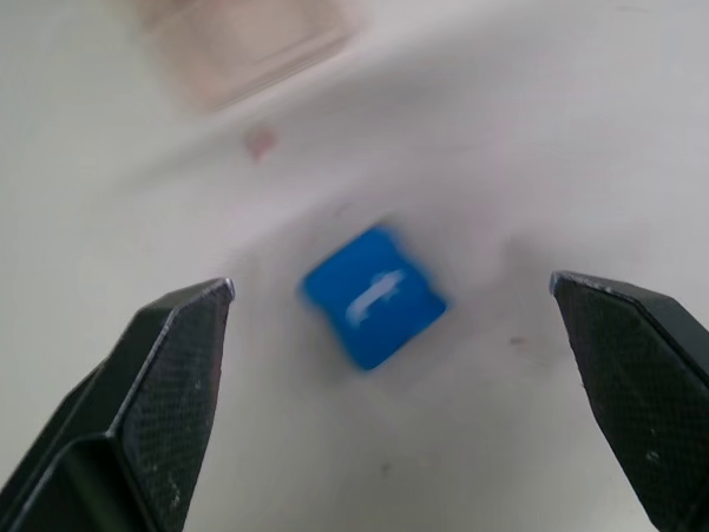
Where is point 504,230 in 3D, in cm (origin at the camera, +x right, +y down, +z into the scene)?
(4.4, -1.0, 13.5)

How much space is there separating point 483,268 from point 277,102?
8.2 cm

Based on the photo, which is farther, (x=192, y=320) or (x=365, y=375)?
(x=365, y=375)

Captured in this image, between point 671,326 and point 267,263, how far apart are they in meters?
0.098

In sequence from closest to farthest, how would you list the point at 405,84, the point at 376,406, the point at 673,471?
the point at 673,471, the point at 376,406, the point at 405,84

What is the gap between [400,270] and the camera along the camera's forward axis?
0.427 ft

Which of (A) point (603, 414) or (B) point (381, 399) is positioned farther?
(B) point (381, 399)

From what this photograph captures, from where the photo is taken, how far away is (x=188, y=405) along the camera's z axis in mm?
75

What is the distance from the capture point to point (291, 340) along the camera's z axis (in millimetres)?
124

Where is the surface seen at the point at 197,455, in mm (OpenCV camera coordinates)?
(-26, 32, 77)

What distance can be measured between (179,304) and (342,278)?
0.190 feet

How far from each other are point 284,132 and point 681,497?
0.423 ft

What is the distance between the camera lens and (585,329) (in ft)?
0.292

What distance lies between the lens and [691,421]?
0.205 ft

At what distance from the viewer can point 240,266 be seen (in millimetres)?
134

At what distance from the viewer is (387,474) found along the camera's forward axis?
106 mm

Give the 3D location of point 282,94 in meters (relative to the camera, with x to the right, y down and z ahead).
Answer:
(-0.023, -0.054, 0.146)

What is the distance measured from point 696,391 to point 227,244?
4.50 inches

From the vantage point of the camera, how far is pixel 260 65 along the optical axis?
0.479ft

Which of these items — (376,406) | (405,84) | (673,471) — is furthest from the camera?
(405,84)

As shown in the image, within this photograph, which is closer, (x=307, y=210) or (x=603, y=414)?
(x=603, y=414)

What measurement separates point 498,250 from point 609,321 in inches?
2.13

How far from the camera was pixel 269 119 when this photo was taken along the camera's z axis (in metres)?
0.145
